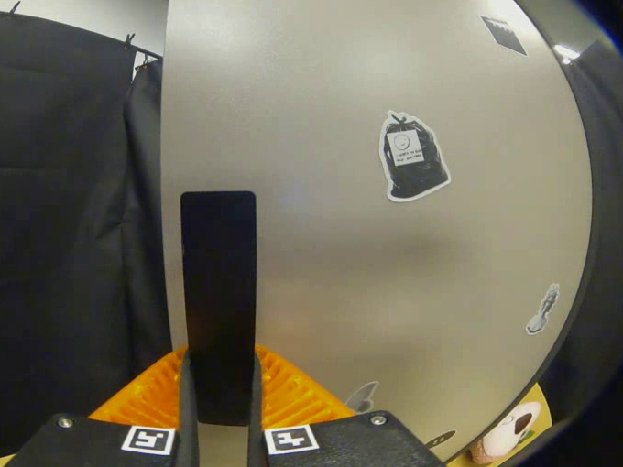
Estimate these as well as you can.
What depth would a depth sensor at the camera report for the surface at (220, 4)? 15.5 cm
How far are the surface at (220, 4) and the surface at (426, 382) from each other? 36.2 cm
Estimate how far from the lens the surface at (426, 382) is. 17.9 cm
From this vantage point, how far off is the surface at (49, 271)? 41.3 cm
